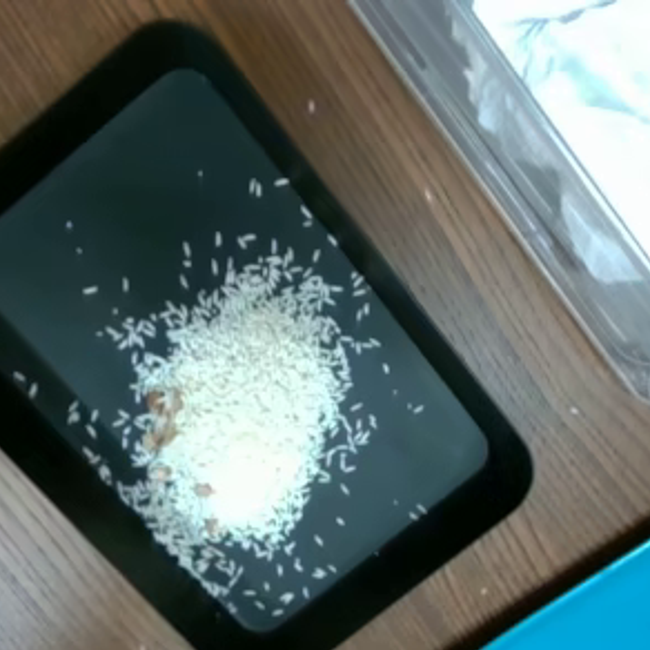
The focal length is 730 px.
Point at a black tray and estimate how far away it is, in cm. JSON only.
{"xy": [76, 212], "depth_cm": 34.3}
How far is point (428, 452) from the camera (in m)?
0.381
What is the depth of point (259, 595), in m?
0.391
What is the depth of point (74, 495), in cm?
37.0
